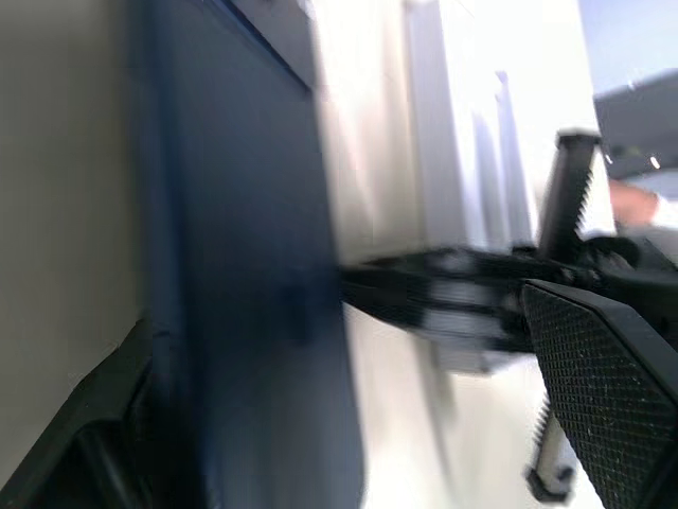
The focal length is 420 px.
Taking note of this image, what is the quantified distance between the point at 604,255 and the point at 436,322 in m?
0.071

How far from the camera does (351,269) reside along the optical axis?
12.6cm

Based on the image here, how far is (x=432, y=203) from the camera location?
203 millimetres

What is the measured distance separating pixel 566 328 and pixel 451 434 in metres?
0.134

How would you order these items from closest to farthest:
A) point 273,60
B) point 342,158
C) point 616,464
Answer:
point 616,464
point 273,60
point 342,158

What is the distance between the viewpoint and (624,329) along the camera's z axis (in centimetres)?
6.7

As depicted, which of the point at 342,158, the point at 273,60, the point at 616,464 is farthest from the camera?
the point at 342,158

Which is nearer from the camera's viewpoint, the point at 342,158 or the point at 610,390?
the point at 610,390

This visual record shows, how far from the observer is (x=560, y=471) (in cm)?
12.7

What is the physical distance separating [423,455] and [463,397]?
44mm

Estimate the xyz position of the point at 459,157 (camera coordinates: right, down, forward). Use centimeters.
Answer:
(6.2, -5.1, 21.5)

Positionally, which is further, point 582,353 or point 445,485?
point 445,485

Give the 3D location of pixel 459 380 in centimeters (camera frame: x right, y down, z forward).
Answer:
(5.9, 6.1, 20.5)

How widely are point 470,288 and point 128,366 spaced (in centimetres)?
8.7

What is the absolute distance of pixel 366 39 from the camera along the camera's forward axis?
0.183 m

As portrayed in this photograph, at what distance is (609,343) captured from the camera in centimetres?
6.7

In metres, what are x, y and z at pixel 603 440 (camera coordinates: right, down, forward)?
(0.043, 0.030, 0.067)

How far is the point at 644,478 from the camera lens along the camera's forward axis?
0.059m

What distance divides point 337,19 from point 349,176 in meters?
0.066

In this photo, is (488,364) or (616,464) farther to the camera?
(488,364)

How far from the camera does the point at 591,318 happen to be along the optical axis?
7.2cm

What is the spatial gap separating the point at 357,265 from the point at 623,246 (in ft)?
0.314

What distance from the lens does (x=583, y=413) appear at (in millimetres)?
74
